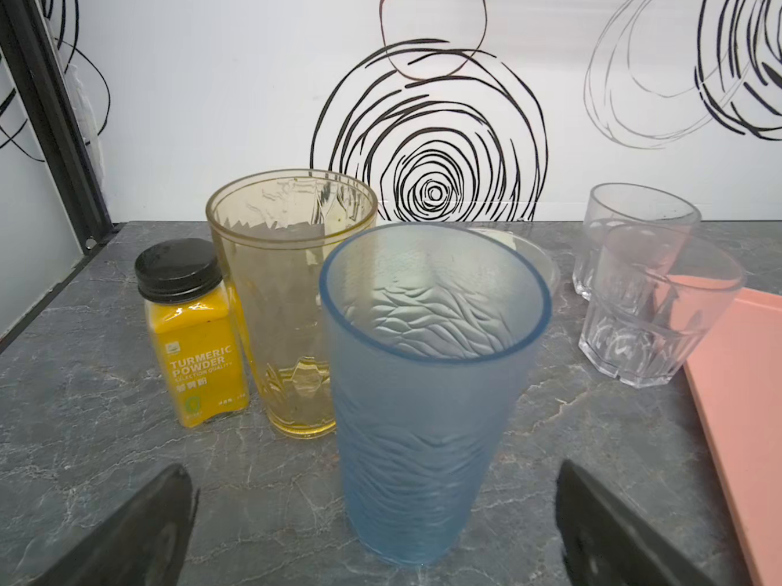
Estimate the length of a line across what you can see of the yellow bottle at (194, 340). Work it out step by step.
Real span ≈ 10.6 cm
Edges: (169, 240), (214, 415)
Span in the image = √((214 − 169)² + (415 − 240)²) = 181 px
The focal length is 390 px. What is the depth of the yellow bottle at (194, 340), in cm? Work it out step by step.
Depth = focal length × real span / span in the image = 390 × 10.6 / 181 = 22.8 cm
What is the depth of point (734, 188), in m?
0.550
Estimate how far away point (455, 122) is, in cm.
49.4
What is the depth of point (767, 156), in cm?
53.3
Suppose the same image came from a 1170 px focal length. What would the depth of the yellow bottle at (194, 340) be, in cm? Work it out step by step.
Depth = focal length × real span / span in the image = 1170 × 10.6 / 181 = 68.5 cm
